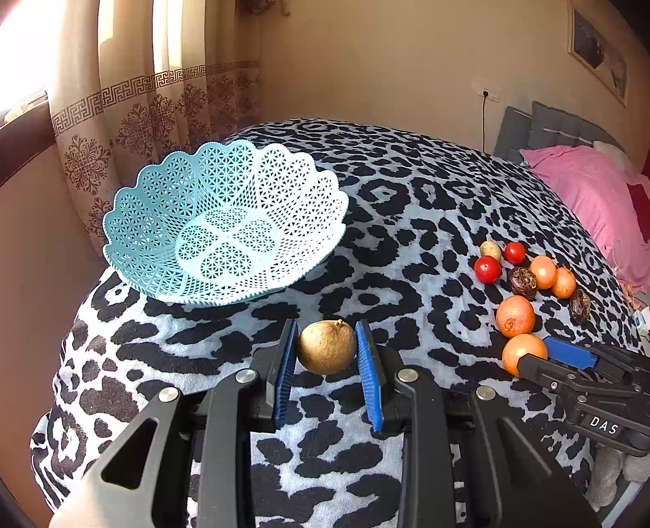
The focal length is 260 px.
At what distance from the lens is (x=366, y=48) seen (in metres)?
1.162

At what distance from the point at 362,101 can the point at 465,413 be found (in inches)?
68.88

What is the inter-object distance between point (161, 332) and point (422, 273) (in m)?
0.231

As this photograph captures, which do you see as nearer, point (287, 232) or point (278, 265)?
point (278, 265)

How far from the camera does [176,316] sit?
17.2cm

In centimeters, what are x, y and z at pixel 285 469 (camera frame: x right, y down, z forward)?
(-2.3, 12.0, 11.4)

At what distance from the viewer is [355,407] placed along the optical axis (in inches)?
5.64

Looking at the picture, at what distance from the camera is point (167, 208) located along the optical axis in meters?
0.232

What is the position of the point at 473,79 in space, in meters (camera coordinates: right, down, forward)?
(0.987, -1.231, 1.176)

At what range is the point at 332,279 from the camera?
22.3cm

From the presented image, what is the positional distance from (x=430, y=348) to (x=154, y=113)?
0.811 meters

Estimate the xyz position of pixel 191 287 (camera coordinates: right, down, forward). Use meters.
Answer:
(-0.109, 0.019, 0.190)

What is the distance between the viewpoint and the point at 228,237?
23.7 centimetres

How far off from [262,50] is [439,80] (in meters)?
1.151

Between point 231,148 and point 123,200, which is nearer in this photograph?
point 123,200

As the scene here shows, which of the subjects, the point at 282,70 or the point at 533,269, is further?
the point at 282,70

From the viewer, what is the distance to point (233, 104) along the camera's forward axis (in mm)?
1125

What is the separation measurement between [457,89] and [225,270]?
182.5cm

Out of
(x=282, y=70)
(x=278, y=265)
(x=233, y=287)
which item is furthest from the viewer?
(x=282, y=70)

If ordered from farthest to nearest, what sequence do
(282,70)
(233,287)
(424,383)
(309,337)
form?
(282,70), (233,287), (309,337), (424,383)

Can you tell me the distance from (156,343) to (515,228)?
1.460ft

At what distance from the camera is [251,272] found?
218 mm

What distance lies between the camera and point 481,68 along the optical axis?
1.108 metres
